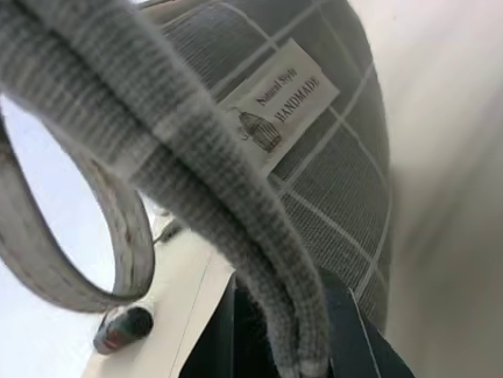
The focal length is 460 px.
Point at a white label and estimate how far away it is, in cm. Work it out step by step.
Pixel: (277, 103)
Endpoints: (252, 76), (304, 132)
Apparent size = √((304 - 252)² + (132 - 76)²) = 76 px
Actual size ≈ 2.1 cm
Depth = focal length × actual size / apparent size = 460 × 2.1 / 76 = 12.7 cm
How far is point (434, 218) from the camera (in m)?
0.198
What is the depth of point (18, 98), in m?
0.056
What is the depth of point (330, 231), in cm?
11.7
